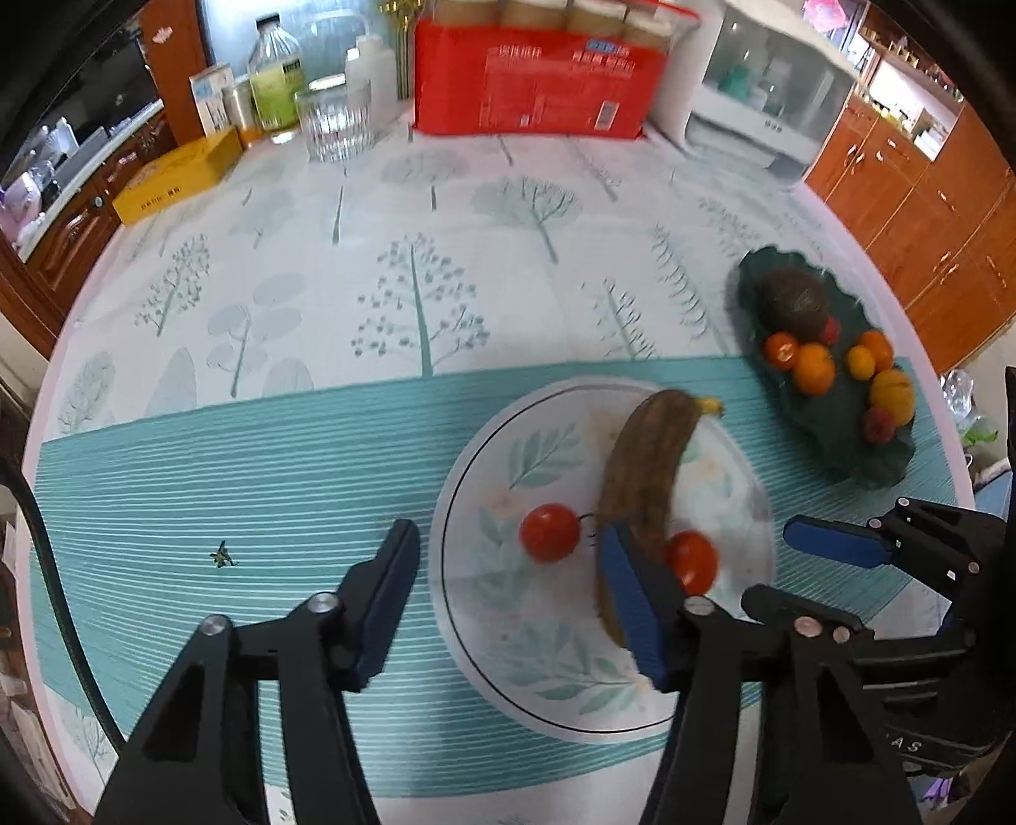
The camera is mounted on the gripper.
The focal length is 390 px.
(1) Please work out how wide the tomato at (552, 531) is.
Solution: approx. 1.1 inches
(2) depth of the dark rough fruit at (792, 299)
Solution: approx. 8.5 inches
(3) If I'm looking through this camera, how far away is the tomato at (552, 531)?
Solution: approx. 6.6 inches
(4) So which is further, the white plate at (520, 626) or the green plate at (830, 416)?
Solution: the green plate
